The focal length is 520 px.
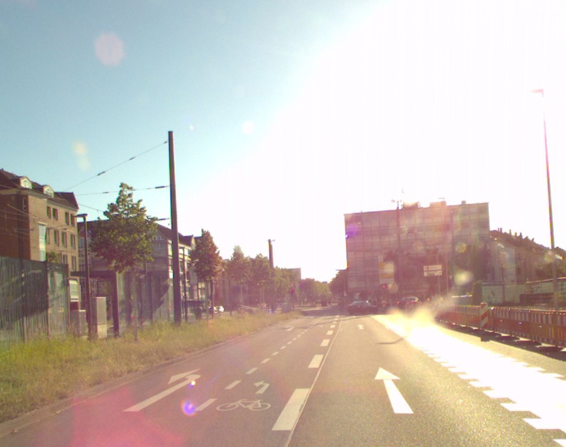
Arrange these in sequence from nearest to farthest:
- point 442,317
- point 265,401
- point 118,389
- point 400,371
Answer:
point 265,401 < point 118,389 < point 400,371 < point 442,317

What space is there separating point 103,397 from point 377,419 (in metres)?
4.89

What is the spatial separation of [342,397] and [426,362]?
4.89 m

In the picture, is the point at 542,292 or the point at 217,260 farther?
the point at 542,292

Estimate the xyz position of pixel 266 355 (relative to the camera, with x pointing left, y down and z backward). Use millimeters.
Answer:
(507, 3854, -15076)

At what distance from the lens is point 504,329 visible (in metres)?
19.4

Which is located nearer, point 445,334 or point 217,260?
point 445,334

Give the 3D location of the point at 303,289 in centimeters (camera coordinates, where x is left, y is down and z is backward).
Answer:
(-255, 867, -6750)

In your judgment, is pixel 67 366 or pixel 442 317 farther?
pixel 442 317

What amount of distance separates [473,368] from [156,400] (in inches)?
268

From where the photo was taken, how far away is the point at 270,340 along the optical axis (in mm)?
21167

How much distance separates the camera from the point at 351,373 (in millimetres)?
10721

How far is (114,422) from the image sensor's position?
6.59m

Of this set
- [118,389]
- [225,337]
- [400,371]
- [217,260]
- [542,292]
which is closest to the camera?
[118,389]

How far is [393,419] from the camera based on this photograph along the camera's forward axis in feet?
21.1

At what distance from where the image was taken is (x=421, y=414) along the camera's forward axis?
6.68m

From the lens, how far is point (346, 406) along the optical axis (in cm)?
725

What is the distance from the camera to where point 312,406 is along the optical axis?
738cm

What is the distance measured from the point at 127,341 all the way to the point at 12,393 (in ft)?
33.3

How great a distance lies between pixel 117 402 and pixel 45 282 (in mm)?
8853

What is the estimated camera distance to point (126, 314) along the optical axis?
21.2 metres

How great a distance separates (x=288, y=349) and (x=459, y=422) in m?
11.0

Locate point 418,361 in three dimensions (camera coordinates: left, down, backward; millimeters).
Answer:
(-3354, 3390, -12675)
